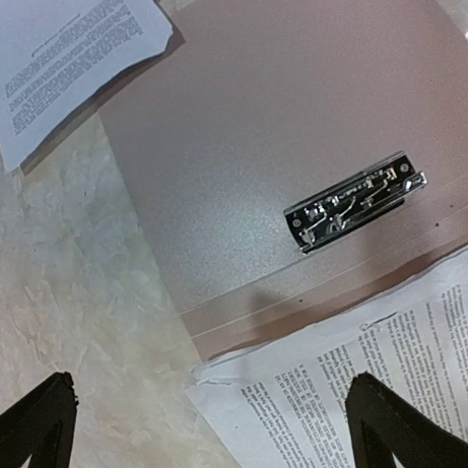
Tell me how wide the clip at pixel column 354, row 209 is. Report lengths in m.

0.034 metres

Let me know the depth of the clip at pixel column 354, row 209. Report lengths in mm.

223 millimetres

